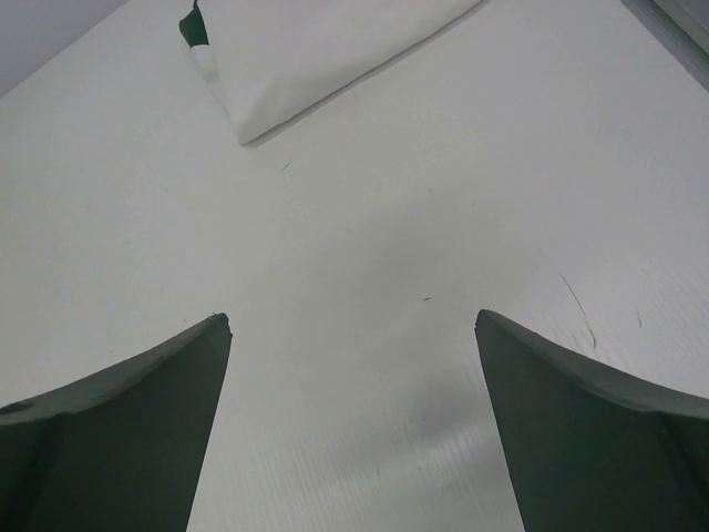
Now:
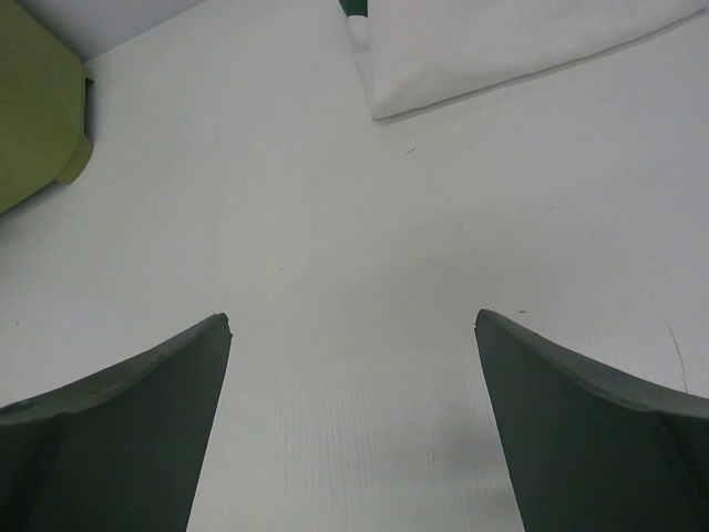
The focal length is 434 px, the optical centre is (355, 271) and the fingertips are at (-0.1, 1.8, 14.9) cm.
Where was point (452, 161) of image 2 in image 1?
[327, 167]
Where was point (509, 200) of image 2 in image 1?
[388, 193]
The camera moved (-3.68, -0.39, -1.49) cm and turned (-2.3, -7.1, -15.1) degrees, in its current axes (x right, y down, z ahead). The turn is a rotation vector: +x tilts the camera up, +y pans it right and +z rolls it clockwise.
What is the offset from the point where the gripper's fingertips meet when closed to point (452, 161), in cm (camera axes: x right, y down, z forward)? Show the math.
Match in image 1: (327, 167)
Lens distortion: small
Corrected for the turn = (327, 167) rotated by (2.3, 7.1, 15.1) degrees = (411, 151)
Parallax in x = 411 - 452 = -41 px
Pixels from centre = 411 - 355 = 56 px
Depth = (focal length * move right - pixels from centre * move ahead) / parallax = (434 * (-3.68) - 56 * (-1.49)) / (-41) = (-1597.12 - (-83.44)) / (-41) = -1513.68 / (-41) = 36.9 cm
Right of the camera = (x - centre x) * depth / focal length = (452 - 355) * 36.9 / 434 = 8.2 cm
Down from the camera = (y - centre y) * depth / focal length = (161 - 271) * 36.9 / 434 = -9.4 cm
From the fingertips = (right, down, depth) - fingertips = (8.2, -9.4, 36.9) - (-0.1, 1.8, 14.9) = (8.3, -11.2, 22.0) cm
Would the fingertips close on that exact spot? no
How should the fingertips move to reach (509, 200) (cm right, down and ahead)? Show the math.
Match in image 1: (388, 193)
Lens distortion: small
Corrected for the turn = (388, 193) rotated by (2.3, 7.1, 15.1) degrees = (465, 192)
Parallax in x = 465 - 509 = -44 px
Pixels from centre = 465 - 355 = 110 px
Depth = (focal length * move right - pixels from centre * move ahead) / parallax = (434 * (-3.68) - 110 * (-1.49)) / (-44) = (-1597.12 - (-163.9)) / (-44) = -1433.22 / (-44) = 32.6 cm
Right of the camera = (x - centre x) * depth / focal length = (509 - 355) * 32.6 / 434 = 11.6 cm
Down from the camera = (y - centre y) * depth / focal length = (200 - 271) * 32.6 / 434 = -5.3 cm
From the fingertips = (right, down, depth) - fingertips = (11.6, -5.3, 32.6) - (-0.1, 1.8, 14.9) = (11.7, -7.1, 17.7) cm
Would the fingertips close on that exact spot? no
